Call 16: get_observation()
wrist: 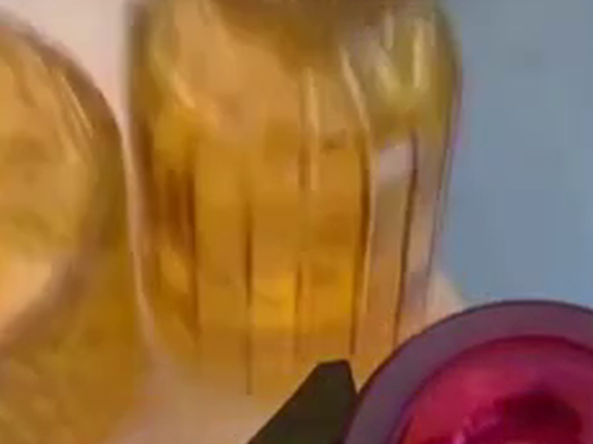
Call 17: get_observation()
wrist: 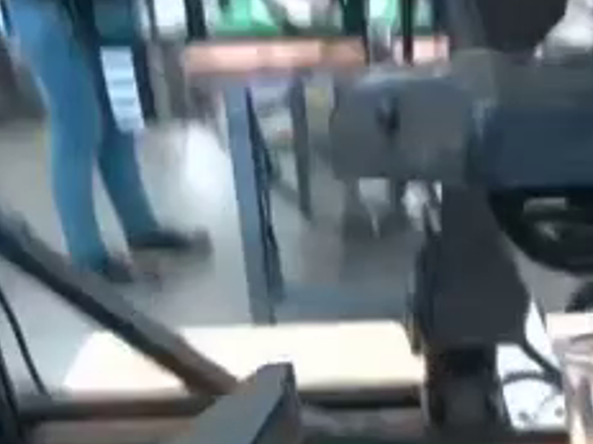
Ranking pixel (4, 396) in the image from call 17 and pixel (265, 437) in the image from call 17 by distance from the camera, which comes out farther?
pixel (4, 396) in the image from call 17
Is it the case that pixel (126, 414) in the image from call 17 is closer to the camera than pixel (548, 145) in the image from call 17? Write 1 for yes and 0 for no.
0
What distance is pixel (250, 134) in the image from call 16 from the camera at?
roughly 14.4 centimetres
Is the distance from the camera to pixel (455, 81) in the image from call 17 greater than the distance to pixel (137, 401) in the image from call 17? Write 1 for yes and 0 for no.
0
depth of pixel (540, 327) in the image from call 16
roughly 7.7 centimetres
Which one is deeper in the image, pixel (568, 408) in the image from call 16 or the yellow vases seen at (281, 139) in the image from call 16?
the yellow vases seen at (281, 139) in the image from call 16
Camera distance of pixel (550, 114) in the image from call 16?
roughly 147.8 centimetres
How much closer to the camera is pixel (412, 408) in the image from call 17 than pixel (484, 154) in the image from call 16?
75.4 centimetres
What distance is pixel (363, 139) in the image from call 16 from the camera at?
roughly 14.3 centimetres
